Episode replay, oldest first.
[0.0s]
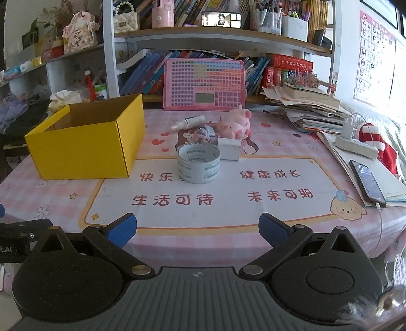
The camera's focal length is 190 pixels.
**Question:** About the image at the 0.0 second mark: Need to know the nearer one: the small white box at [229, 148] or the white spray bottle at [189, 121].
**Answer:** It's the small white box.

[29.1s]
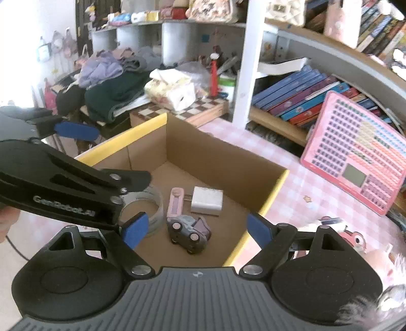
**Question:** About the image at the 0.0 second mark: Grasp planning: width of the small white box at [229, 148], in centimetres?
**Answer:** About 5.0 centimetres across.

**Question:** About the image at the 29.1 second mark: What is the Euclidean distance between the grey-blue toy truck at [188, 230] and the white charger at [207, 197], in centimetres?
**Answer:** Best guess: 7.9 centimetres.

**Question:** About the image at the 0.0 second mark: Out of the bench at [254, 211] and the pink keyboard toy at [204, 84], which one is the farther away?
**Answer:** The pink keyboard toy lies farther out.

